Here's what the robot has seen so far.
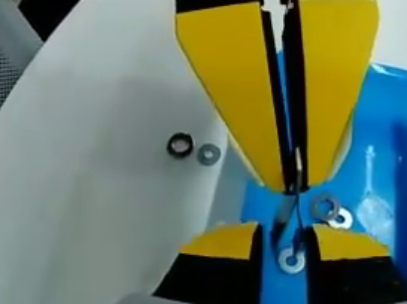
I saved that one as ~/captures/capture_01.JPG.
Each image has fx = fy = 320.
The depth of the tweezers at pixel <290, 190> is 78 mm.
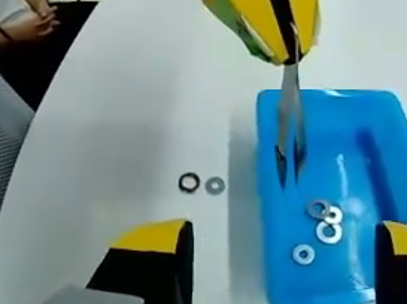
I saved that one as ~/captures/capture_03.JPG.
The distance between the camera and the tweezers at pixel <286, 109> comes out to 130 mm.
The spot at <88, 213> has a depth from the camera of 254 mm.
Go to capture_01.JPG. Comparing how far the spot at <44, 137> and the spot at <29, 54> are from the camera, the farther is the spot at <29, 54>.
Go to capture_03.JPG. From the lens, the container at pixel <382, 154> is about 244 mm away.
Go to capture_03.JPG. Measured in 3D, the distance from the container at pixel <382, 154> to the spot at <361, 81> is 109 mm.
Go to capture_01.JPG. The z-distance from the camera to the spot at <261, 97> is 70 mm.
